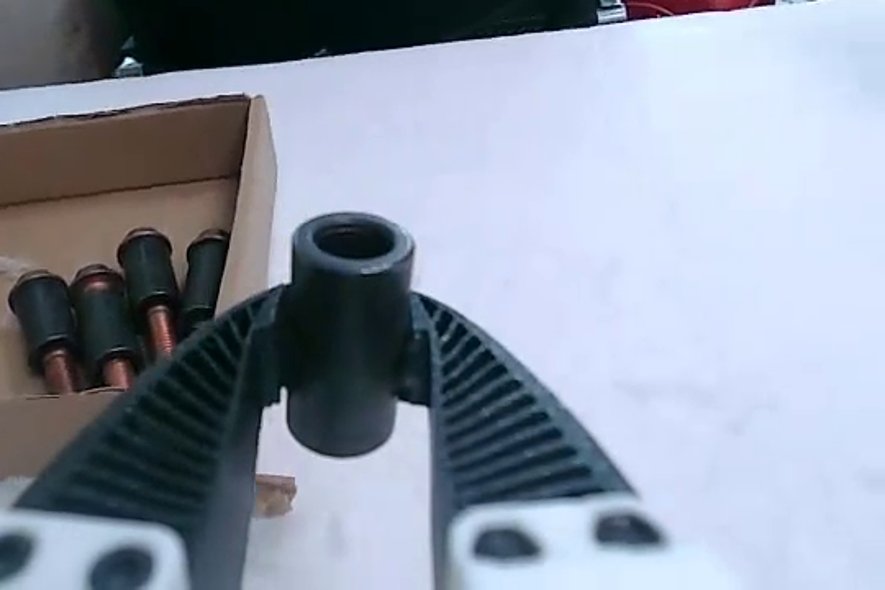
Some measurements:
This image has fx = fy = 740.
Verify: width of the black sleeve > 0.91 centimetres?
yes

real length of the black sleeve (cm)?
about 4.2 centimetres

